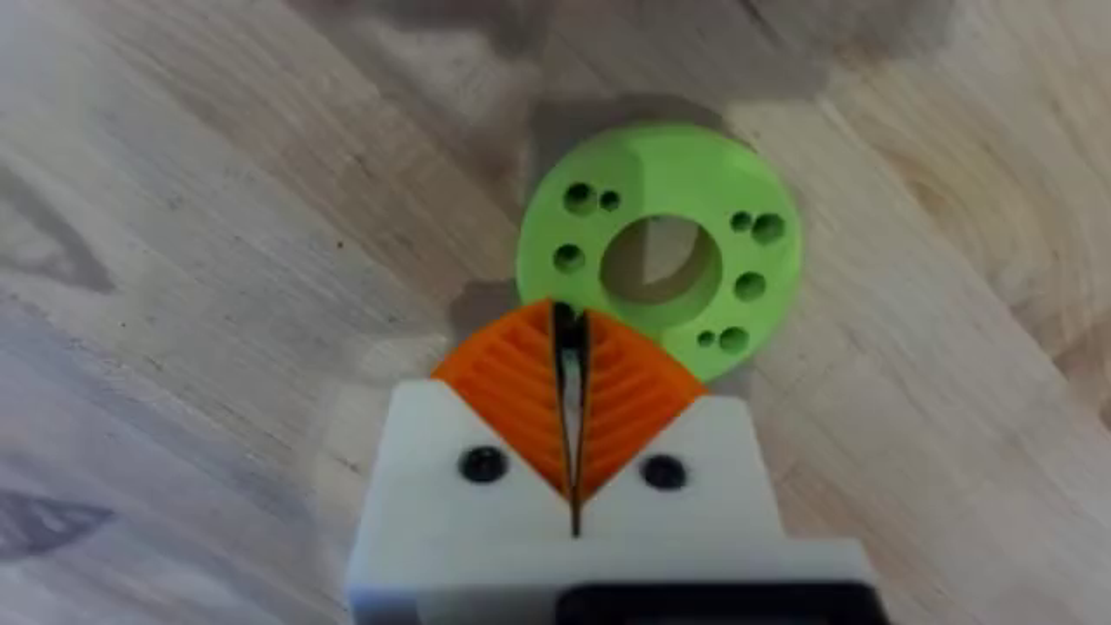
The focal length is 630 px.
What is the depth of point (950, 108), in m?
0.203
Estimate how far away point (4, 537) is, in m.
0.246
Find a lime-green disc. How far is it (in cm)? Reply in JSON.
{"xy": [662, 171], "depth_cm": 18.6}
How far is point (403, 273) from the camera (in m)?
0.215
